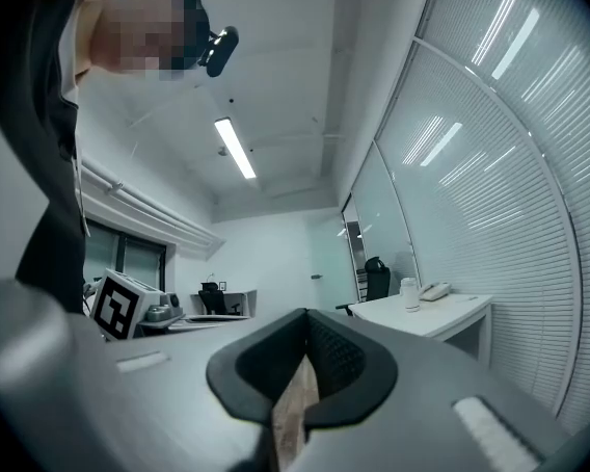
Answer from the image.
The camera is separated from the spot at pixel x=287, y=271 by 3.110 m.
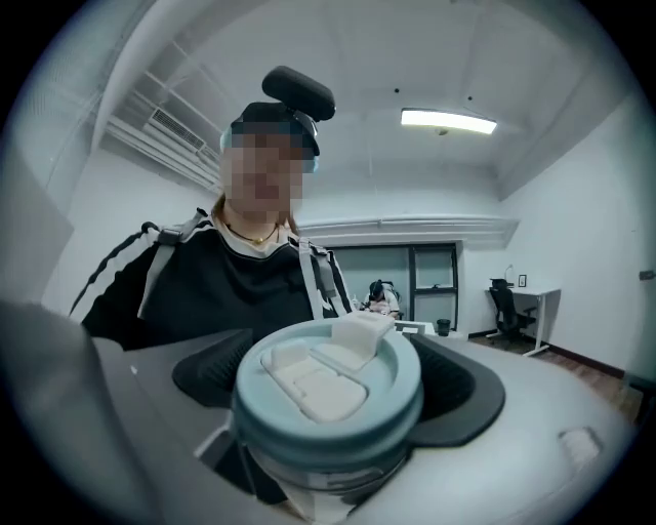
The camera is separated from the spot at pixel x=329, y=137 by 2.072 m.
